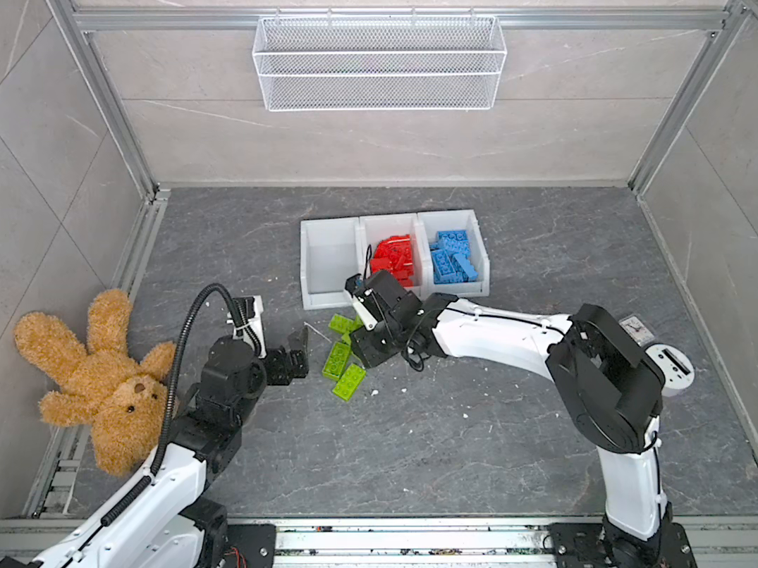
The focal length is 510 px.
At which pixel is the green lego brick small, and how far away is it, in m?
(347, 387), 0.908 m
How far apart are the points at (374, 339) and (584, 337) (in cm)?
35.8
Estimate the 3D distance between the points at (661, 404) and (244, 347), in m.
0.489
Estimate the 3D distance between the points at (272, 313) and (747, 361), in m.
0.884
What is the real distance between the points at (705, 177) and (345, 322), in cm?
78.4
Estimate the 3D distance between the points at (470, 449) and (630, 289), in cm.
48.6
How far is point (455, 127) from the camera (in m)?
1.150
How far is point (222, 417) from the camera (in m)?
0.645
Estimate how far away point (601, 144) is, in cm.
118.2
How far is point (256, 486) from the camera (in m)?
0.811
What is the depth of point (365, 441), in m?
0.857
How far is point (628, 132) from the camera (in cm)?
116.4
